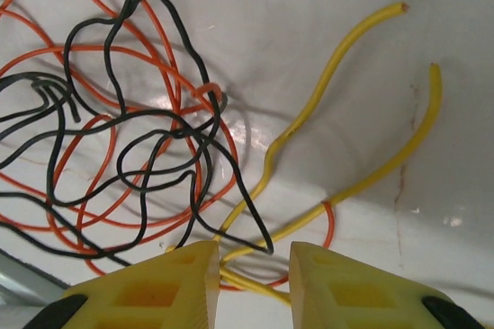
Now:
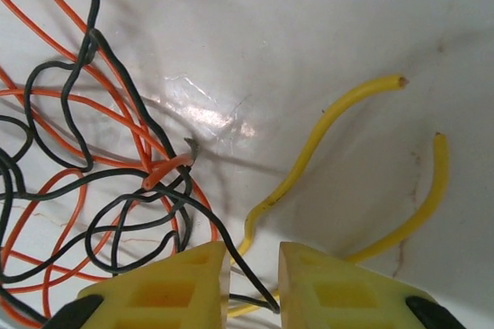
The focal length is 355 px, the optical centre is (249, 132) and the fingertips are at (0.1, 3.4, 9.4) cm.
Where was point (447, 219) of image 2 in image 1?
[441, 144]
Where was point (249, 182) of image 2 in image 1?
[269, 122]
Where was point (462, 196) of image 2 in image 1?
[453, 121]
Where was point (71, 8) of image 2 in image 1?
out of view
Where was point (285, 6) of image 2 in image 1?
out of view
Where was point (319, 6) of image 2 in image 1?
out of view
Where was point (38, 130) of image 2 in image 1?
[74, 85]
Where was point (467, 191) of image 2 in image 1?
[458, 117]
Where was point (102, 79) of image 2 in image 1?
[138, 34]
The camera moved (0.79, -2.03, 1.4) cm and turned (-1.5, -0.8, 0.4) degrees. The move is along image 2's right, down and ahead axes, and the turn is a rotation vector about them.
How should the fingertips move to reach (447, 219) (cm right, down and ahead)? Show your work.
Match in image 1: (441, 144)
Lens distortion: small
Corrected for the turn = (441, 144) rotated by (1.5, 0.8, -0.4) degrees = (447, 133)
Shift in y = 133 - 219 = -86 px
Pixels from centre = 133 - 132 = 1 px
Depth = (focal length * move down - pixels from centre * move ahead) / shift = (355 * (-2.03) - 1 * 1.4) / (-86) = (-720.65 - 1.4) / (-86) = -722.05 / (-86) = 8.4 cm
Right of the camera = (x - centre x) * depth / focal length = (447 - 249) * 8.4 / 355 = 4.7 cm
Down from the camera = (y - centre y) * depth / focal length = (219 - 132) * 8.4 / 355 = 2.1 cm
From the fingertips = (right, down, depth) - fingertips = (4.7, 2.1, 8.4) - (0.1, 3.4, 9.4) = (4.6, -1.3, -1.0) cm
Would the fingertips close on that exact spot? maybe
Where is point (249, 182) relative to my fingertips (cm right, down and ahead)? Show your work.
Match in image 1: (269, 122)
Lens distortion: small
Corrected for the turn = (269, 122) rotated by (1.5, 0.8, -0.4) degrees = (274, 113)
Shift in y = 113 - 182 = -69 px
Pixels from centre = 113 - 132 = -19 px
Depth = (focal length * move down - pixels from centre * move ahead) / shift = (355 * (-2.03) - (-19) * 1.4) / (-69) = (-720.65 - (-26.6)) / (-69) = -694.05 / (-69) = 10.1 cm
Right of the camera = (x - centre x) * depth / focal length = (249 - 249) * 10.1 / 355 = 0.0 cm
Down from the camera = (y - centre y) * depth / focal length = (182 - 132) * 10.1 / 355 = 1.4 cm
From the fingertips = (right, down, depth) - fingertips = (0.0, 1.4, 10.1) - (0.1, 3.4, 9.4) = (-0.1, -2.0, 0.7) cm
Would the fingertips close on that exact spot? maybe
